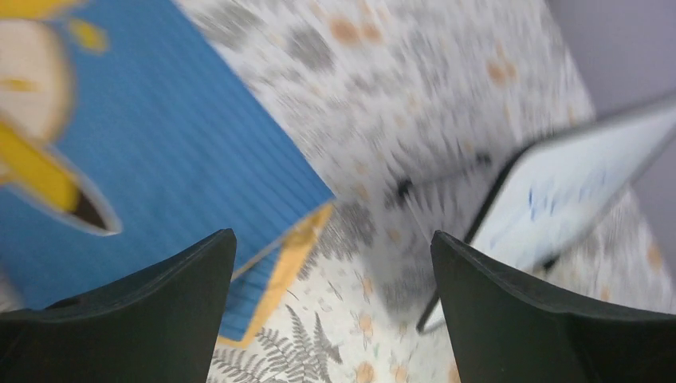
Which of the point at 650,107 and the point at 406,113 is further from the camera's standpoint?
the point at 406,113

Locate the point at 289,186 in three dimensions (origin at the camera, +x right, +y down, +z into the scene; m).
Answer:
(-0.043, -0.008, 0.295)

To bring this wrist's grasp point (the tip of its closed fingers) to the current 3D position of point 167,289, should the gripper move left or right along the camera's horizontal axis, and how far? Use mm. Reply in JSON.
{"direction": "left", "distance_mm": 43}

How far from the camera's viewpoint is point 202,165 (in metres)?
0.277

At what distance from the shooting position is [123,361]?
2.78 inches

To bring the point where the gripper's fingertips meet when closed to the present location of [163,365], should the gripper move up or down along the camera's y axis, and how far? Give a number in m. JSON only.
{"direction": "down", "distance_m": 0.025}

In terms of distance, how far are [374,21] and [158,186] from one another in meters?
0.340

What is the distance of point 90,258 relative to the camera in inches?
9.07

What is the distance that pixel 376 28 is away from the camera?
0.442 meters

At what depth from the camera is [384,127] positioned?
0.399m

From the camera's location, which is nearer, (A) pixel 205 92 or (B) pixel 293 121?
(A) pixel 205 92

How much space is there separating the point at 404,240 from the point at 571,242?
235 millimetres

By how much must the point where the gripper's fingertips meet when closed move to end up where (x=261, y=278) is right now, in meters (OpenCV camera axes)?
(-0.060, 0.048, 0.125)

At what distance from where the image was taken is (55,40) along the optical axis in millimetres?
262

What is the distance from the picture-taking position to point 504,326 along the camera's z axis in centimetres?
8.6

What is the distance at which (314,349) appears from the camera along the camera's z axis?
11.54 inches

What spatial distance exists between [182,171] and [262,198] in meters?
0.066

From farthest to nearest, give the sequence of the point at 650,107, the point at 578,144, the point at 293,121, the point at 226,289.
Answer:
the point at 293,121 → the point at 650,107 → the point at 578,144 → the point at 226,289

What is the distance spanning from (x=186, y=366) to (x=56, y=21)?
1.010 ft

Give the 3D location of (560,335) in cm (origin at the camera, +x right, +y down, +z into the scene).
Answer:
(4.2, 2.7, 6.4)

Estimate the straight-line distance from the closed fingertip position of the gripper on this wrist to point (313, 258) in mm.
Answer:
173

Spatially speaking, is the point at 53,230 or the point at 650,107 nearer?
the point at 53,230

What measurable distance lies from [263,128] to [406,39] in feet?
0.870

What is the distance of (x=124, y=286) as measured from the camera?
85 mm

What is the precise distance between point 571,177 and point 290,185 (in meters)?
0.221

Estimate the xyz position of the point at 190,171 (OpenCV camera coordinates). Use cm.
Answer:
(-11.9, -1.9, 27.2)

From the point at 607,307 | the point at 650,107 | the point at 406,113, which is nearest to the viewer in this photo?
the point at 607,307
